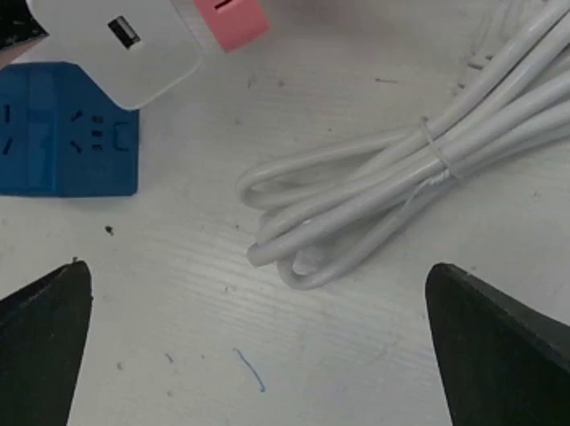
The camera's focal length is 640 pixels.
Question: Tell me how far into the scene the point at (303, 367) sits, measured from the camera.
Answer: ~28.6 cm

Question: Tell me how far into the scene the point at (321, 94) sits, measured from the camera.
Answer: ~27.8 cm

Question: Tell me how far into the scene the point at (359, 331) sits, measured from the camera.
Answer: ~27.5 cm

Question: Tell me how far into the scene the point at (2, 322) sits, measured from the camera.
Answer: ~10.3 cm

